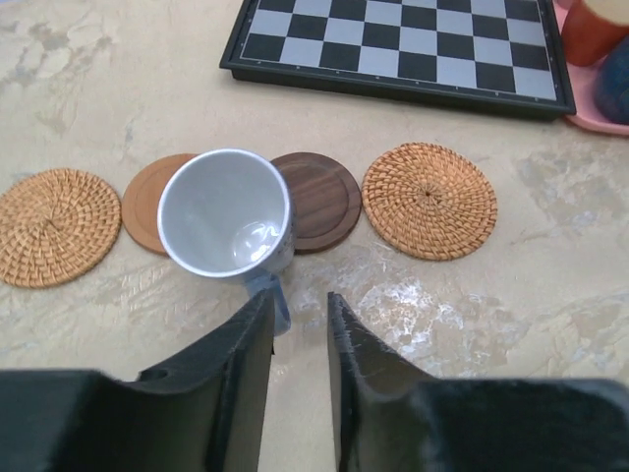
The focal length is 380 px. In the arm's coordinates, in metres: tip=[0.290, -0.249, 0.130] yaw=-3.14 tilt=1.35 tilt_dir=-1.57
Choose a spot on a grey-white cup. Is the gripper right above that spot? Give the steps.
Grey-white cup: at (226, 206)
Going straight down, the gripper lands at: (304, 362)
Offset right in the image ≈ -0.049 m
Offset up in the image ≈ 0.083 m
Image right, in the arm's axes = (cos(yaw), sin(yaw)) = (cos(-3.14), sin(-3.14)) = (-1.000, -0.002)
Image up, in the arm's axes = (-sin(yaw), cos(yaw)) = (0.002, -1.000)
Move = offset right × image right + offset up × image up = -0.049 × (-1.000, -0.002) + 0.083 × (0.002, -1.000) = (0.049, -0.083) m
Goal = tip + move = (0.290, -0.249) + (0.049, -0.083) = (0.339, -0.332) m
Length of the move = √(0.049² + (-0.083)²) = 0.096 m
Lined up (within 0.02 m)? 0.096 ≥ 0.02, so no
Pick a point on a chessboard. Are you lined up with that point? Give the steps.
Chessboard: at (487, 56)
Going straight down, the gripper lands at: (304, 362)
Offset right in the image ≈ 0.167 m
Offset up in the image ≈ 0.273 m
Image right, in the arm's axes = (cos(yaw), sin(yaw)) = (cos(-3.14), sin(-3.14)) = (-1.000, -0.002)
Image up, in the arm's axes = (-sin(yaw), cos(yaw)) = (0.002, -1.000)
Move = offset right × image right + offset up × image up = 0.167 × (-1.000, -0.002) + 0.273 × (0.002, -1.000) = (-0.166, -0.273) m
Goal = tip + move = (0.290, -0.249) + (-0.166, -0.273) = (0.124, -0.522) m
Length of the move = √((-0.166)² + (-0.273)²) = 0.320 m
Lined up (within 0.02 m)? 0.320 ≥ 0.02, so no
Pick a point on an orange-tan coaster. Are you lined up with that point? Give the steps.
Orange-tan coaster: at (428, 201)
Going straight down, the gripper lands at: (304, 362)
Offset right in the image ≈ 0.095 m
Offset up in the image ≈ 0.122 m
Image right, in the arm's axes = (cos(yaw), sin(yaw)) = (cos(-3.14), sin(-3.14)) = (-1.000, -0.002)
Image up, in the arm's axes = (-sin(yaw), cos(yaw)) = (0.002, -1.000)
Move = offset right × image right + offset up × image up = 0.095 × (-1.000, -0.002) + 0.122 × (0.002, -1.000) = (-0.095, -0.122) m
Goal = tip + move = (0.290, -0.249) + (-0.095, -0.122) = (0.195, -0.371) m
Length of the move = √((-0.095)² + (-0.122)²) = 0.155 m
Lined up (within 0.02 m)? 0.155 ≥ 0.02, so no
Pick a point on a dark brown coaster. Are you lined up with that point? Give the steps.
Dark brown coaster: at (324, 189)
Going straight down, the gripper lands at: (304, 362)
Offset right in the image ≈ 0.013 m
Offset up in the image ≈ 0.130 m
Image right, in the arm's axes = (cos(yaw), sin(yaw)) = (cos(-3.14), sin(-3.14)) = (-1.000, -0.002)
Image up, in the arm's axes = (-sin(yaw), cos(yaw)) = (0.002, -1.000)
Move = offset right × image right + offset up × image up = 0.013 × (-1.000, -0.002) + 0.130 × (0.002, -1.000) = (-0.013, -0.130) m
Goal = tip + move = (0.290, -0.249) + (-0.013, -0.130) = (0.277, -0.379) m
Length of the move = √((-0.013)² + (-0.130)²) = 0.131 m
Lined up (within 0.02 m)? 0.131 ≥ 0.02, so no
